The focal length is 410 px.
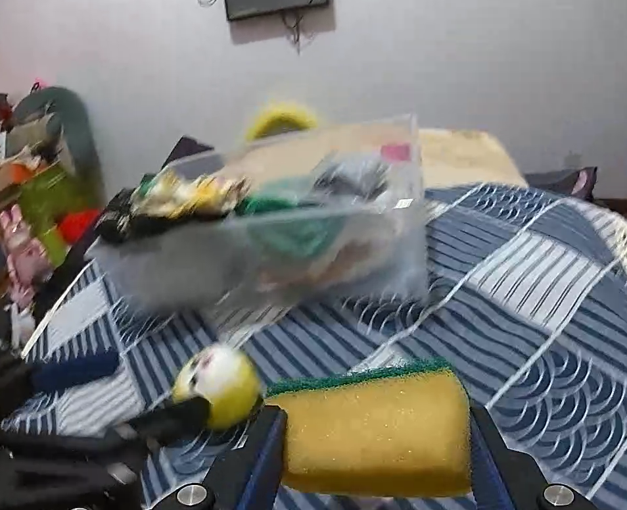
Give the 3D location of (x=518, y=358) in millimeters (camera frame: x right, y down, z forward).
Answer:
(113, 55, 199)

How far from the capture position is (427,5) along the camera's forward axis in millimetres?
1333

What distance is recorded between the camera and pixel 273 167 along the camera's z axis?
1.278 ft

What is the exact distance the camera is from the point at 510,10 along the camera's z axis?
128.4 cm

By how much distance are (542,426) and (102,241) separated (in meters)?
0.306

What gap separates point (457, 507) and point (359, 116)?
5.312ft

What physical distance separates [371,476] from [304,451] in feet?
0.066

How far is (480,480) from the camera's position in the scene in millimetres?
82

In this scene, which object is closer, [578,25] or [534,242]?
[534,242]

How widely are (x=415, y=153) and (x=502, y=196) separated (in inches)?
4.73

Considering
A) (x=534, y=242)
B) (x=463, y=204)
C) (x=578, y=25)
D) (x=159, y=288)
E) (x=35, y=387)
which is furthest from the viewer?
(x=578, y=25)

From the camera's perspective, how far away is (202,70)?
154.5cm

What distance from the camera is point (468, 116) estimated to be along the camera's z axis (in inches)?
61.08

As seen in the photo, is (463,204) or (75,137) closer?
(463,204)

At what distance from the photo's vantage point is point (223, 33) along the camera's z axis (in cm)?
146.1

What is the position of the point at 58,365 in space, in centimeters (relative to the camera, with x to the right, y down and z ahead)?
(-14.7, 5.5, 19.2)

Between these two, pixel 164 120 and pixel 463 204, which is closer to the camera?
pixel 463 204

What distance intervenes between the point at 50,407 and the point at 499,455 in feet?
1.058

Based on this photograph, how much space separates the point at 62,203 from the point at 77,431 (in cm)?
166.1

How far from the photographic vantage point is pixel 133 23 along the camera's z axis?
143.2cm

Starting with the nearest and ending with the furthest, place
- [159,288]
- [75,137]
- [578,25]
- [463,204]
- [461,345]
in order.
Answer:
1. [461,345]
2. [159,288]
3. [463,204]
4. [578,25]
5. [75,137]

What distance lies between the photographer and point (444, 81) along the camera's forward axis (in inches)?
58.64

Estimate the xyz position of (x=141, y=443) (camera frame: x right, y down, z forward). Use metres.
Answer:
(-0.068, 0.067, 0.133)
